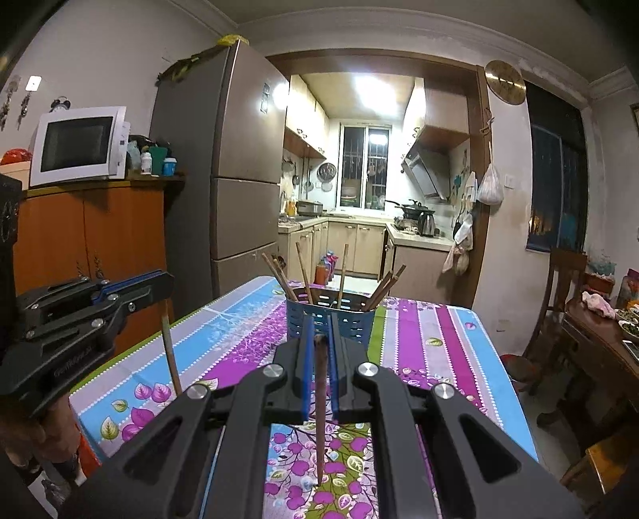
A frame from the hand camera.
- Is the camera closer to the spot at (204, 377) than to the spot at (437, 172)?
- Yep
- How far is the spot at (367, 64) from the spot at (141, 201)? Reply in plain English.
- I'd say 1.664 m.
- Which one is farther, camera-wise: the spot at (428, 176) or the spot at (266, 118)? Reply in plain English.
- That would be the spot at (428, 176).
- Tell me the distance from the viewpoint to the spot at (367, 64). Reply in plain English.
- Depth: 1.294 m.
